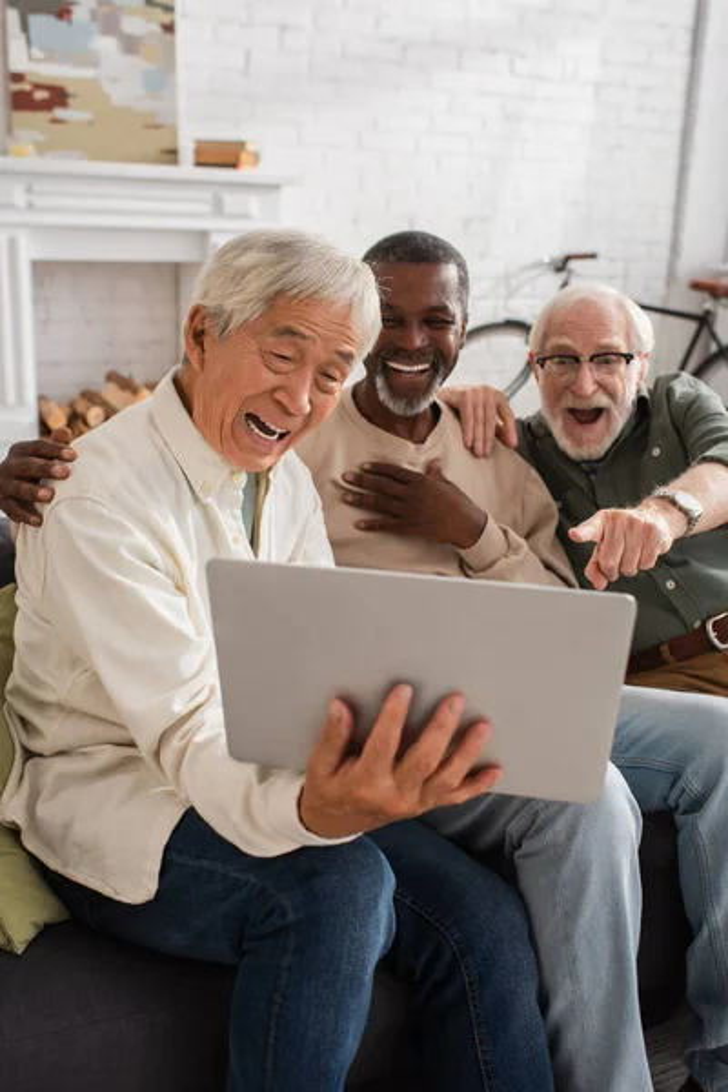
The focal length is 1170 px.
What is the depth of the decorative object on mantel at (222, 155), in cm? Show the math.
Edge pixels: (193, 153), (259, 156)
Real span ≈ 25.1 cm
Span in the image = sqrt((259 - 193)^2 + (156 - 153)^2) = 66 px
Distance from the camera = focal length * real span / span in the image = 1170 * 25.1 / 66 = 445.0 cm
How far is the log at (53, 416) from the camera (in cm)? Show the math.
Edge pixels: (49, 397), (49, 433)
Real span ≈ 13.3 cm
Span in the image = 433 - 397 = 36 px
Distance from the camera = focal length * real span / span in the image = 1170 * 13.3 / 36 = 432.2 cm
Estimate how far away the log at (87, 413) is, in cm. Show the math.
Edge pixels: (86, 390), (86, 431)
Real span ≈ 15.4 cm
Span in the image = 431 - 390 = 41 px
Distance from the camera = focal length * real span / span in the image = 1170 * 15.4 / 41 = 439.5 cm
